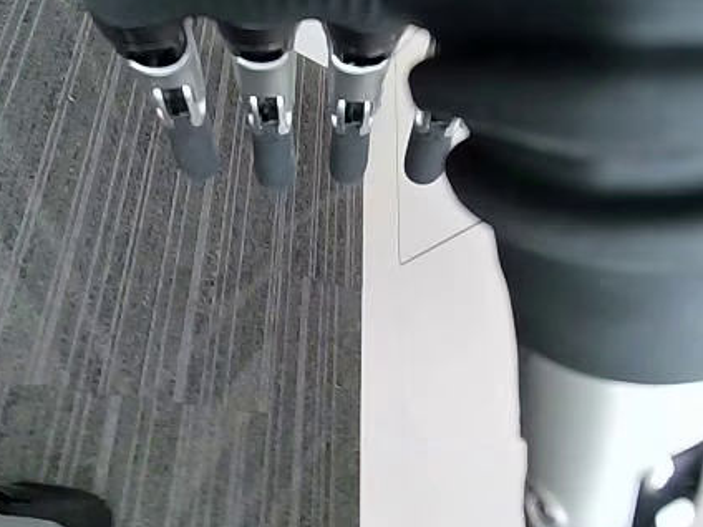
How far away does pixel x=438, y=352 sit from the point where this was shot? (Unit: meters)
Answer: It's about 0.623 m away.
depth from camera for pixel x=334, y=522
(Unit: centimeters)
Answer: 63.4 cm from the camera.
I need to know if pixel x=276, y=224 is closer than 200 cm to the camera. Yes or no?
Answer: yes
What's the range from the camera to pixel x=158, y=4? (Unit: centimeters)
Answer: 8.0 cm or so.
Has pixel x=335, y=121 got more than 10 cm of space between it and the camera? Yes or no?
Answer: yes
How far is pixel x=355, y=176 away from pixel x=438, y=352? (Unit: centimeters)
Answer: About 47.2 cm, straight-line.
